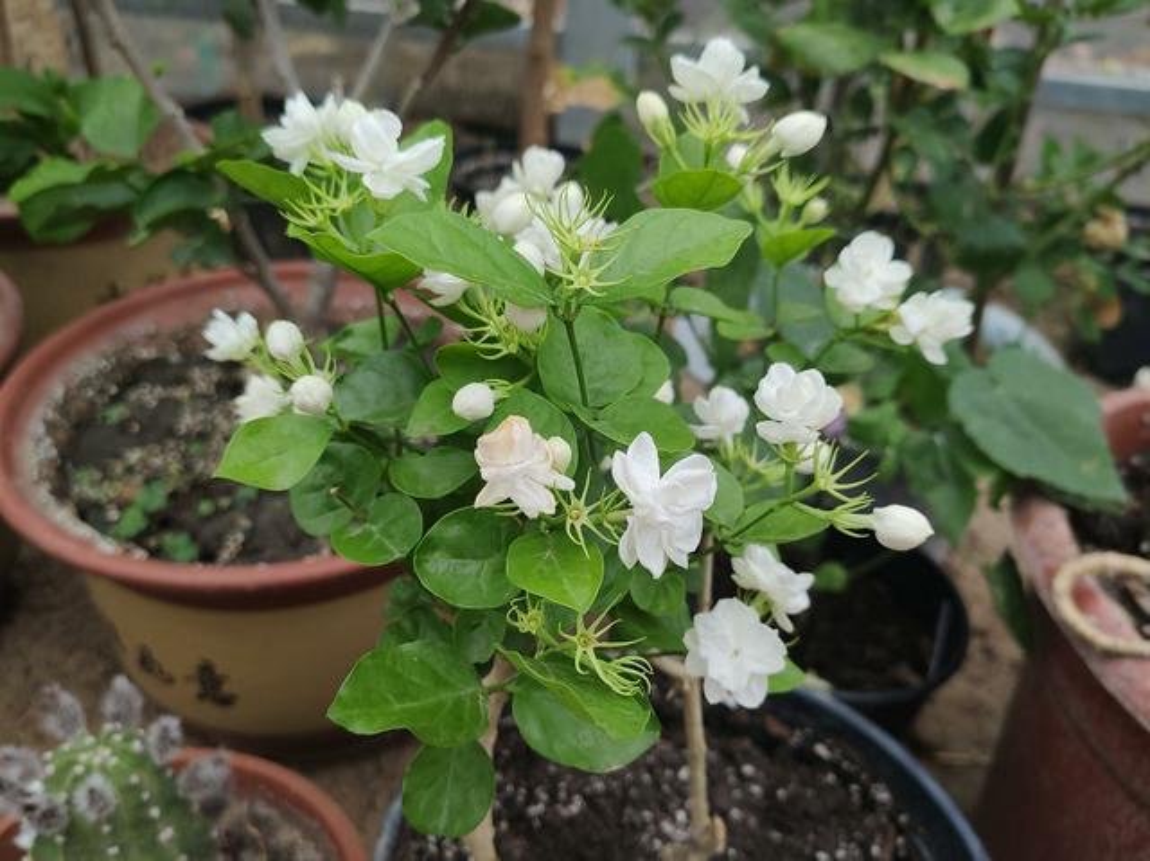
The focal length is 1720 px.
Looking at the green leaf at (1037, 425) and the white jasmine flower at (662, 505), the one that is larger in reality is the green leaf.
A ruler laid along the cluster of white flowers at (354, 144) would read about 5 centimeters.
Measured point to point, the white jasmine flower at (662, 505) and the green leaf at (1037, 425) are 34 centimeters apart.
Of the white jasmine flower at (662, 505) and the green leaf at (1037, 425), the one with the larger depth is the green leaf.
